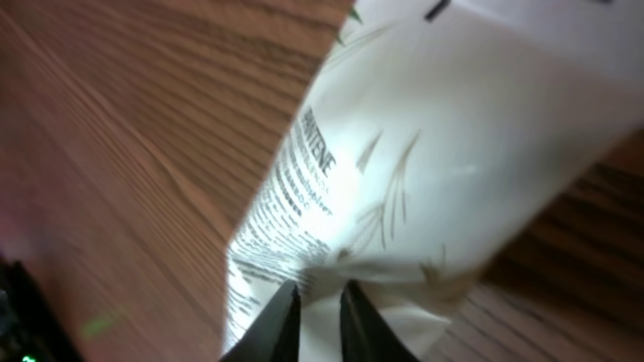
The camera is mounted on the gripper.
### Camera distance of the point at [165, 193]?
17.6cm

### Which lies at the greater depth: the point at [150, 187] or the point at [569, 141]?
The point at [150, 187]

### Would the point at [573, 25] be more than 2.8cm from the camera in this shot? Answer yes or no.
Yes

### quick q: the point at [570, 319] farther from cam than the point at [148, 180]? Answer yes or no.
No

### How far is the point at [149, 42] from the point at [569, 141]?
16.5cm

